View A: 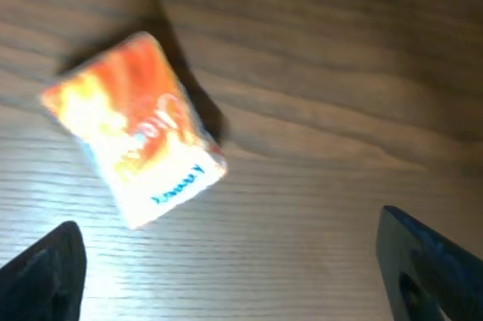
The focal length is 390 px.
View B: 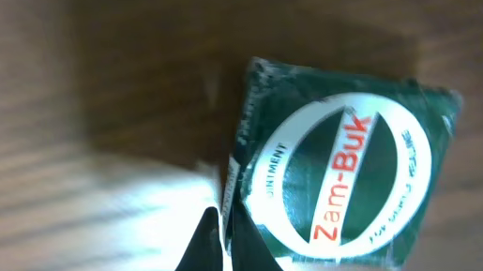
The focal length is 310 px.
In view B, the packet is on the right.
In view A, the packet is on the left.
